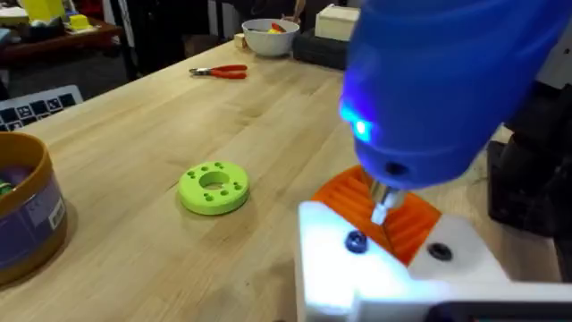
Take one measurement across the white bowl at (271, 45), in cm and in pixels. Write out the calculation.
True span ≈ 12.3 cm
Edges: (245, 37), (293, 37)
Span in the image = 293 − 245 = 48 px
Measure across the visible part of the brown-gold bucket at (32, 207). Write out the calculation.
True span ≈ 13.3 cm
Edges: (33, 137), (33, 269)
Span in the image = 269 − 137 = 132 px
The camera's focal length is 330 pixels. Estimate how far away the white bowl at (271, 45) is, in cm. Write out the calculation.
Depth = focal length × true span ÷ span in the image = 330 × 12.3 ÷ 48 = 84.6 cm
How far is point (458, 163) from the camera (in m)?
0.086
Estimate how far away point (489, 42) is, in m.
0.064
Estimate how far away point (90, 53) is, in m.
3.590
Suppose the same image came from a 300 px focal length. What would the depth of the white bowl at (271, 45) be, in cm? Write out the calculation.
Depth = focal length × true span ÷ span in the image = 300 × 12.3 ÷ 48 = 76.9 cm
